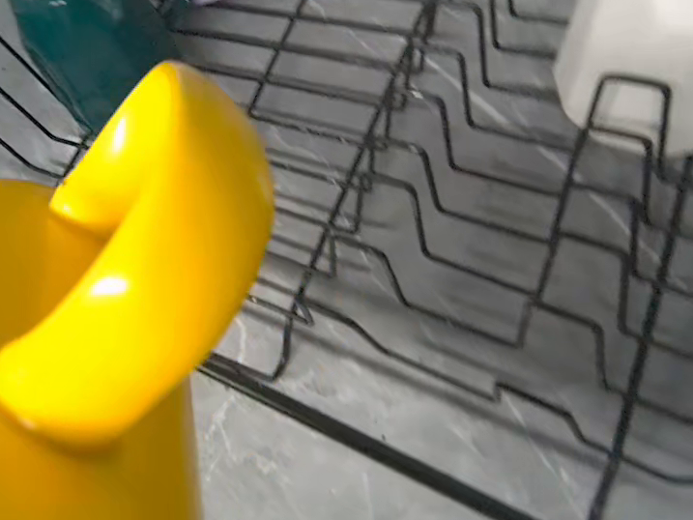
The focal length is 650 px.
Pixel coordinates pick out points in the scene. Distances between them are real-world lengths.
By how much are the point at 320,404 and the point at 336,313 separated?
46mm

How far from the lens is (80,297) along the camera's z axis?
6.5 centimetres

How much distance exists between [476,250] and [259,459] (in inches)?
6.01

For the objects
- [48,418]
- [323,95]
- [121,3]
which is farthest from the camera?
[323,95]

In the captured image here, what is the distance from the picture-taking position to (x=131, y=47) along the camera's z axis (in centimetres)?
35.1

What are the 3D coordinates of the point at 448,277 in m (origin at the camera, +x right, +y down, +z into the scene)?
(0.049, 0.007, 0.369)

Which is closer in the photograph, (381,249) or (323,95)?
(381,249)

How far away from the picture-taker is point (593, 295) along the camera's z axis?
1.170 feet

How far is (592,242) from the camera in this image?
0.36m

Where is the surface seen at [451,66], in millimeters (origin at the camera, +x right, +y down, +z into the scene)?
(60, -113, 420)

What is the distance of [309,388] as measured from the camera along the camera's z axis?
1.165 ft

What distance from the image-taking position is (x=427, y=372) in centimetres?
34.6

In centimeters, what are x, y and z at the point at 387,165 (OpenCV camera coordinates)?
(2.1, -5.3, 39.9)

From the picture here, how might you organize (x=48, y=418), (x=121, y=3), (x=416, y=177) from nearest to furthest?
1. (x=48, y=418)
2. (x=121, y=3)
3. (x=416, y=177)

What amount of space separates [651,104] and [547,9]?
13.8 cm

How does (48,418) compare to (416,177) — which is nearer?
(48,418)

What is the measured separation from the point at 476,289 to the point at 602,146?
0.330 ft

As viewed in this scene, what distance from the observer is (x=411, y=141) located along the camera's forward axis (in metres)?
0.40

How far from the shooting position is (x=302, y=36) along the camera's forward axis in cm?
44.7

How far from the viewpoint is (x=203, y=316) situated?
0.07 meters

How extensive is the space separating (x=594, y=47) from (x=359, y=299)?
15.7 centimetres

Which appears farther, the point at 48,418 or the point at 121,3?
the point at 121,3

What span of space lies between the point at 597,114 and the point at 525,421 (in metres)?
0.14
